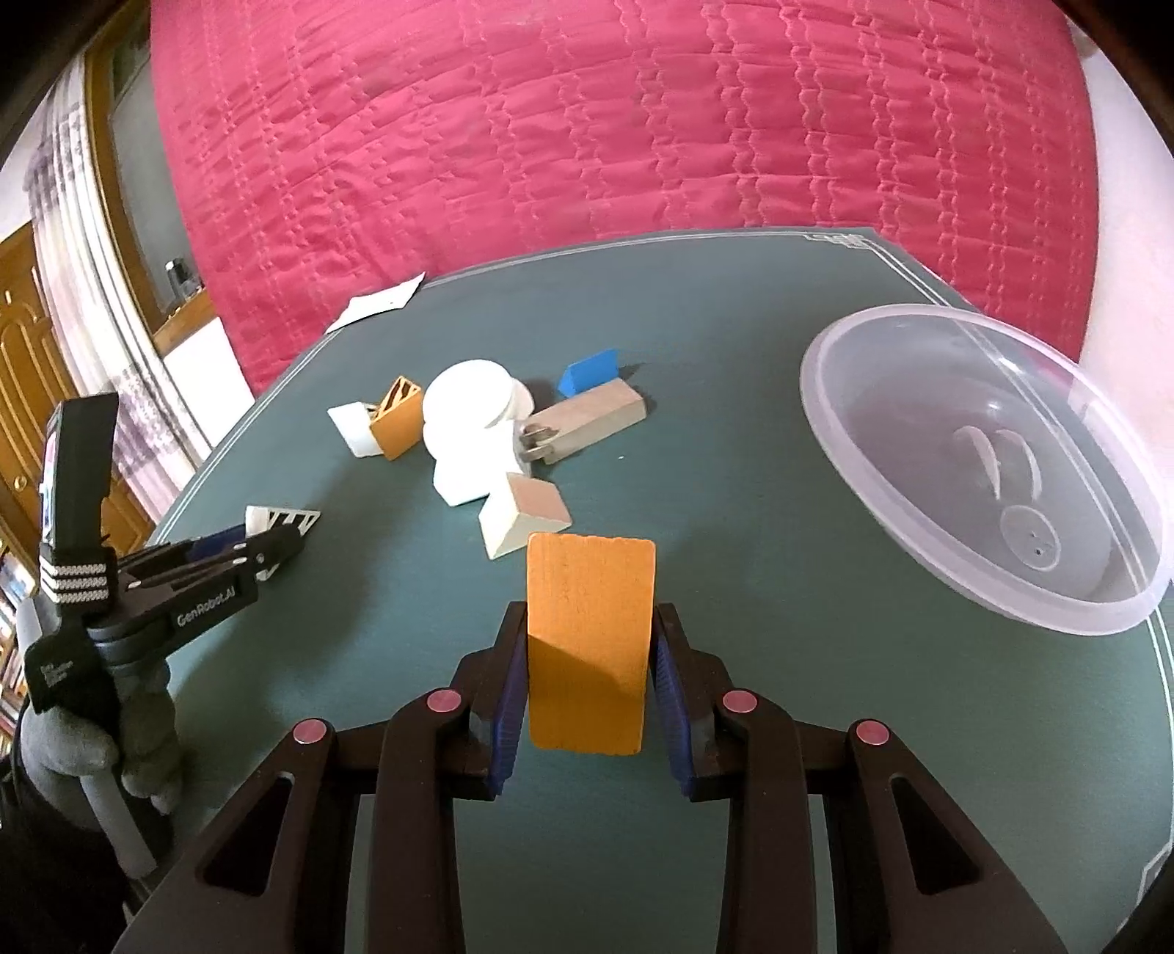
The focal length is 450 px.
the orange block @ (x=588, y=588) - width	28 millimeters
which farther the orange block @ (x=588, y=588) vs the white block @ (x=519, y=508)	The white block
